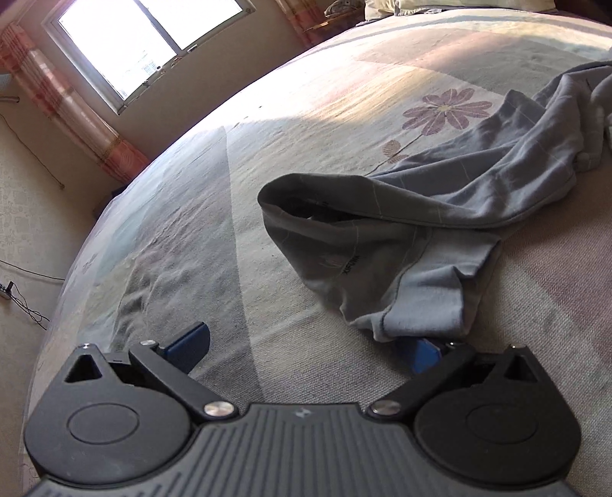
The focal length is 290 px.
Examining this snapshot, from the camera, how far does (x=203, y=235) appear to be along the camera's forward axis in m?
0.341

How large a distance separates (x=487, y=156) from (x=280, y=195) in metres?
0.163

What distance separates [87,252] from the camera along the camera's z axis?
0.813m

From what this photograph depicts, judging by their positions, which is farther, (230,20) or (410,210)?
(230,20)

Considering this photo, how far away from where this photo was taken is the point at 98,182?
1931 millimetres

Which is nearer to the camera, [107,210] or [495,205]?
[495,205]

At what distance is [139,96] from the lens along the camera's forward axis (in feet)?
5.783

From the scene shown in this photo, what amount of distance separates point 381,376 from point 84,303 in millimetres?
631

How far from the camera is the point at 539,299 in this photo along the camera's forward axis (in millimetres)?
112

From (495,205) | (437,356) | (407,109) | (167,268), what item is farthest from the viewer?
(167,268)

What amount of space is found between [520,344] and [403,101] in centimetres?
31.4

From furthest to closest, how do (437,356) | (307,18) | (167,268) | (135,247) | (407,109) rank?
(307,18) > (135,247) > (167,268) > (407,109) > (437,356)

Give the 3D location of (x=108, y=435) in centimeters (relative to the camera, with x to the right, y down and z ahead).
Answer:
(-4.3, 4.0, 4.3)

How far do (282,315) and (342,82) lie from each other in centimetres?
46.5

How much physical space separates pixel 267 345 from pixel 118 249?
530 mm

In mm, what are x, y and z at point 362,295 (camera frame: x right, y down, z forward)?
(35, 22, 167)

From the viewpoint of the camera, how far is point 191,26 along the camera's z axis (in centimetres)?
162.7

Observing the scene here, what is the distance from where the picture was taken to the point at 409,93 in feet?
1.032

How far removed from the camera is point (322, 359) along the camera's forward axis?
161 millimetres

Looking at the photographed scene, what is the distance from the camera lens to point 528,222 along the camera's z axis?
5.49 inches

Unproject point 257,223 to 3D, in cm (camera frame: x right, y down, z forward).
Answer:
(-4.6, -3.6, 29.0)

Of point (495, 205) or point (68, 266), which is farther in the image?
point (68, 266)

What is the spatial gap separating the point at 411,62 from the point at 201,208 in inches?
16.81
